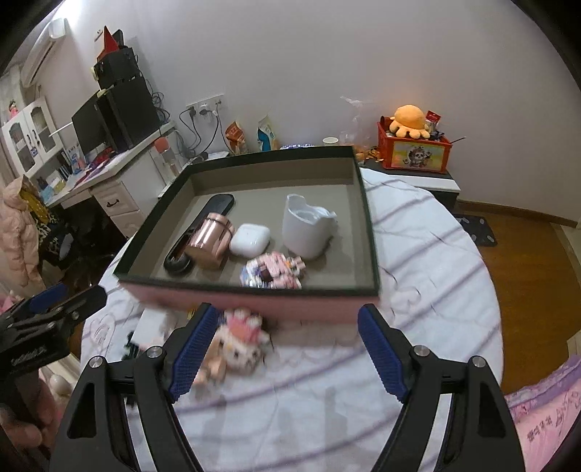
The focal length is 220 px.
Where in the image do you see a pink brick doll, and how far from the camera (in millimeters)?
[279, 270], 208 millimeters

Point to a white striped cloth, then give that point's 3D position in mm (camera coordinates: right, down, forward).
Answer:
(417,272), at (138, 25, 206)

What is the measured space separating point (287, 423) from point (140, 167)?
117.7cm

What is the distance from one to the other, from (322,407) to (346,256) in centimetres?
15.3

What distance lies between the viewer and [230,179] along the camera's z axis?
358 mm

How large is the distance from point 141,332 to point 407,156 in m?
1.053

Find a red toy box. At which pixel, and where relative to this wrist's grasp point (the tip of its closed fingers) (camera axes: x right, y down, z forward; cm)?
(414,150), offset (55.5, -46.2, 66.0)

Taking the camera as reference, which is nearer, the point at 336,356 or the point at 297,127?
the point at 336,356

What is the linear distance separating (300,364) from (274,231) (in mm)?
164

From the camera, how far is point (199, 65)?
0.805 meters

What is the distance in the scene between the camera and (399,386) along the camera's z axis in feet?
0.200

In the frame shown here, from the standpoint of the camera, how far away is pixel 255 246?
245mm

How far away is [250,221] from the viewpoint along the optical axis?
30.2 centimetres

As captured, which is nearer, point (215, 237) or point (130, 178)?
point (215, 237)

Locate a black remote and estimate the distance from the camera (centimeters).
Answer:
(216, 204), 32.4 centimeters

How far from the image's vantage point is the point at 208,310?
4.08 inches

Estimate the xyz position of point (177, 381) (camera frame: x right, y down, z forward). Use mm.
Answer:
(-39, 47, 63)

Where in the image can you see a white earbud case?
(250, 239)

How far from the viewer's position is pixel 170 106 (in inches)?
39.34

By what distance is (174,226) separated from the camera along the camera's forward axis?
0.321 meters

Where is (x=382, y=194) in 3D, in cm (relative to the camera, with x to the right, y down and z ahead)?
(13.9, -7.8, 29.6)

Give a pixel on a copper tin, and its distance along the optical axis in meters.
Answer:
(210, 239), 0.235 meters

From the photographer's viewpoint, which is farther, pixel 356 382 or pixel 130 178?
pixel 130 178
